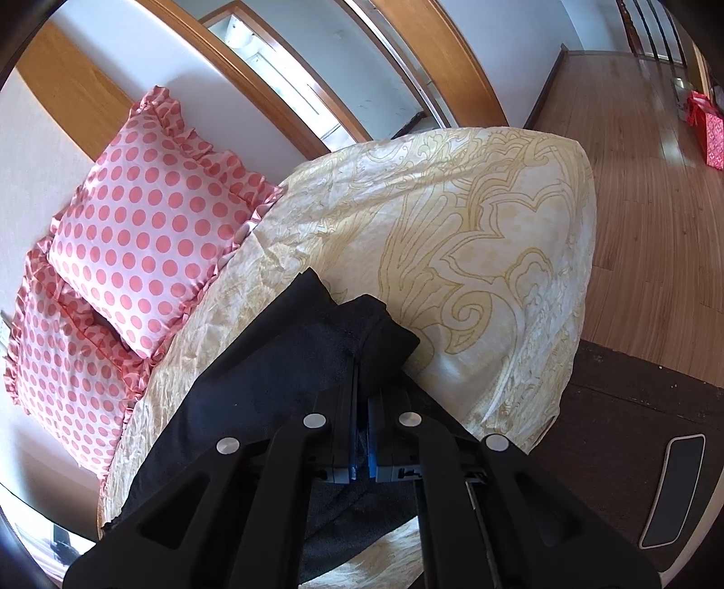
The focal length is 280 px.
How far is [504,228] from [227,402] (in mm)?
200

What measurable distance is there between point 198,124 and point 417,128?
7.827ft

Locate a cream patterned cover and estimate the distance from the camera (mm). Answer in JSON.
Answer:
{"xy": [475, 254], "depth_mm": 128}

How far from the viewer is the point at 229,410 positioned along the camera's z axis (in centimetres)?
16.3

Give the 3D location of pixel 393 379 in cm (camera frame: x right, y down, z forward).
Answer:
(1.4, 3.4, 11.0)

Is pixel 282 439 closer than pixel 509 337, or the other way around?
pixel 282 439

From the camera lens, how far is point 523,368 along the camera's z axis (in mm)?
129

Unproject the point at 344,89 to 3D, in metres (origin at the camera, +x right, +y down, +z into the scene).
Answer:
(-0.140, -1.754, 1.923)

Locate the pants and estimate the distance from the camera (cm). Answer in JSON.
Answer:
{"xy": [290, 358], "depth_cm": 15.2}

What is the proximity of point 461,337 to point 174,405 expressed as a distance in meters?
0.320

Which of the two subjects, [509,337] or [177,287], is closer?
[509,337]

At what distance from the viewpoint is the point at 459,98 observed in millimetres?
1081

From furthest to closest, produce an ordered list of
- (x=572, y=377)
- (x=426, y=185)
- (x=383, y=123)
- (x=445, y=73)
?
(x=383, y=123)
(x=445, y=73)
(x=572, y=377)
(x=426, y=185)

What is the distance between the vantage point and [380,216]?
19.9 cm

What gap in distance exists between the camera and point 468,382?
103 mm

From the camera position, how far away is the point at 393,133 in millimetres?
2327

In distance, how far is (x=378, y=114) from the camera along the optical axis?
2173 millimetres

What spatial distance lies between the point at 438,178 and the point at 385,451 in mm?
175

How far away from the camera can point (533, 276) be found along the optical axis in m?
0.109
